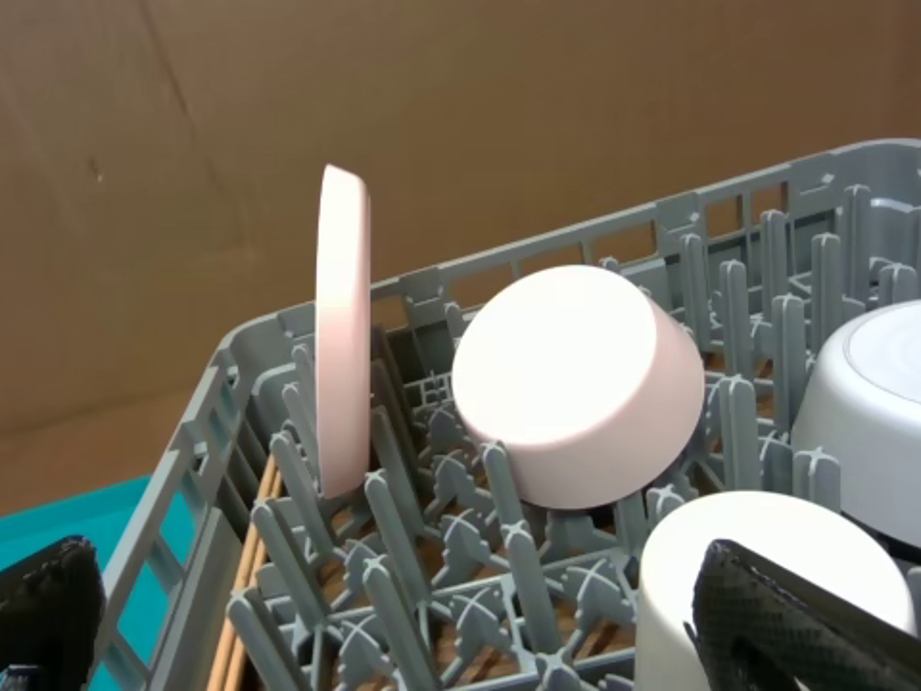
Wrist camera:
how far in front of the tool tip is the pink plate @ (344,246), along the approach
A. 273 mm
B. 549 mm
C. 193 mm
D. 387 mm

C

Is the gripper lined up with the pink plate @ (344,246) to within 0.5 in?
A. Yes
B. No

B

